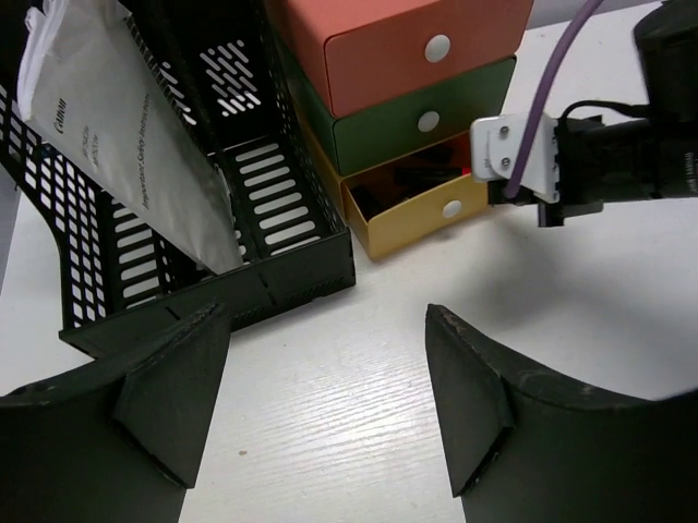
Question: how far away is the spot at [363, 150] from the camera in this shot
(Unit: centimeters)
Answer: 40.2cm

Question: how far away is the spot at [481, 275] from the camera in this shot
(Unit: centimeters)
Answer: 43.8cm

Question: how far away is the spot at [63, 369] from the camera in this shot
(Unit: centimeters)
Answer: 42.3cm

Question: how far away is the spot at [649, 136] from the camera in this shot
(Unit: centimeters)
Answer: 27.2cm

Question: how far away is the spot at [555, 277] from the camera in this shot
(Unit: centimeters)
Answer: 42.9cm

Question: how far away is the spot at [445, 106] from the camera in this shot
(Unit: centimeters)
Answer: 39.8cm

